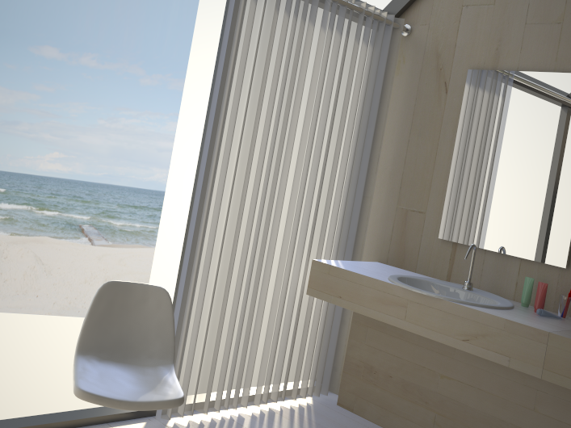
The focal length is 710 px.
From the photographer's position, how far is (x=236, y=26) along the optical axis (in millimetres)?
3050

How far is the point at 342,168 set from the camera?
3713 mm

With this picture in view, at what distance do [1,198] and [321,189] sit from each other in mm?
10240

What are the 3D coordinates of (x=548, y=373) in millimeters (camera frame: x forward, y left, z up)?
(2728, -968, -583)

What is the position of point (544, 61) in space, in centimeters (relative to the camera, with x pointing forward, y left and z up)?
(335, -122, 72)

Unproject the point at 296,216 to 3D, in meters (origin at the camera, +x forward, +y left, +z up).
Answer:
(3.53, -0.05, -0.01)

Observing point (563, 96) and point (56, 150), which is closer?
point (563, 96)

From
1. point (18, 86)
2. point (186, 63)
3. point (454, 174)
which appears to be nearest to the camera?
point (454, 174)

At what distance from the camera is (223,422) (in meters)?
3.35

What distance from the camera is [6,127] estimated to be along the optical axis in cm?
1230

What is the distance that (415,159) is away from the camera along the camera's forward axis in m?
3.82

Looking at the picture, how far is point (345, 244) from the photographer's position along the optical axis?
382 cm

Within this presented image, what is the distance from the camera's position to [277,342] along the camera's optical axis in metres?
3.58

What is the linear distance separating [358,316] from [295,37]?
4.93ft

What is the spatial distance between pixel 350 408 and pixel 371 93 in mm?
1654

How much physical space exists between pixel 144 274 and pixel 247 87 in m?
11.1

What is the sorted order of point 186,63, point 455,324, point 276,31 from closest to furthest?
point 455,324, point 276,31, point 186,63

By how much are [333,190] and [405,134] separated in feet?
1.81

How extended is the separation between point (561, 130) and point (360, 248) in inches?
47.7

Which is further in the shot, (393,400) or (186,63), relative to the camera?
(186,63)

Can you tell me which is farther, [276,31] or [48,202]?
[48,202]

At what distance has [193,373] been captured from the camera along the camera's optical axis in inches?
129

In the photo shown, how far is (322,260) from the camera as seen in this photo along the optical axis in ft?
11.8
